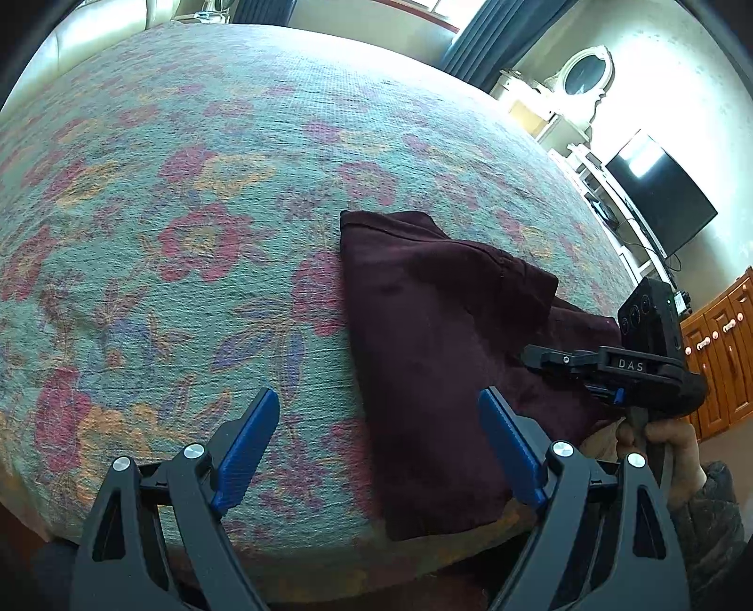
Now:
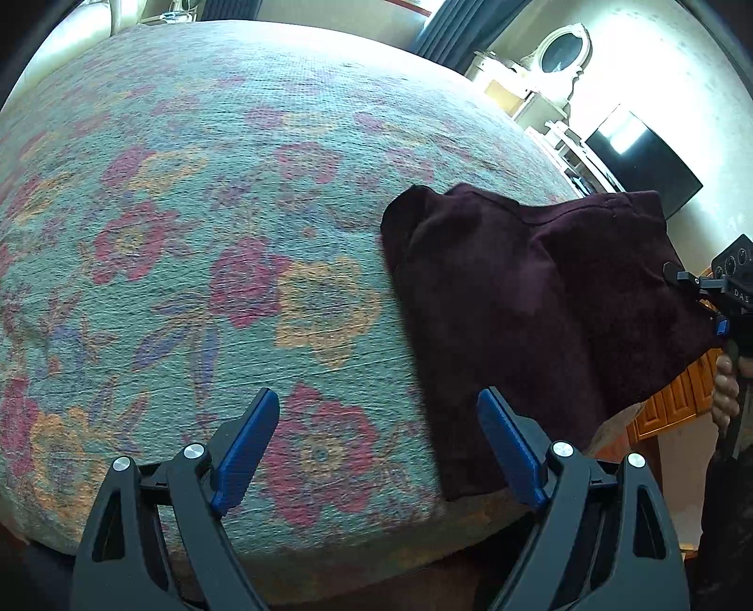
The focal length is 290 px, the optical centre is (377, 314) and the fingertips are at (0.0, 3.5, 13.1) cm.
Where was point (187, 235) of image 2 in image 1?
[264, 243]
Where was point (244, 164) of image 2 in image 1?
[311, 178]
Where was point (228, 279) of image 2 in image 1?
[308, 289]
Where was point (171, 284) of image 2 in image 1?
[251, 288]
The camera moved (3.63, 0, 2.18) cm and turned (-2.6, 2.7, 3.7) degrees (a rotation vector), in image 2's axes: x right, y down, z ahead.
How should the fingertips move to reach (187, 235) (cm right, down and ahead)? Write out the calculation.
Match in image 1: (264, 243)
Lens distortion: too large to triangulate
Estimated depth ≈ 15.8 cm
Right of the camera ≈ -12.7 cm
Down from the camera ≈ -5.3 cm
Offset = (right, down, depth) - fingertips = (-12.7, -5.3, 15.8) - (0.0, 3.5, 13.1) = (-12.7, -8.8, 2.7) cm
Is that point where the fingertips would close? no
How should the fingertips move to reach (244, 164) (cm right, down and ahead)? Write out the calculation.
Match in image 1: (311, 178)
Lens distortion: too large to triangulate
Estimated depth ≈ 22.0 cm
Right of the camera ≈ -12.2 cm
Down from the camera ≈ -13.9 cm
Offset = (right, down, depth) - fingertips = (-12.2, -13.9, 22.0) - (0.0, 3.5, 13.1) = (-12.2, -17.4, 8.9) cm
Is that point where the fingertips would close? no
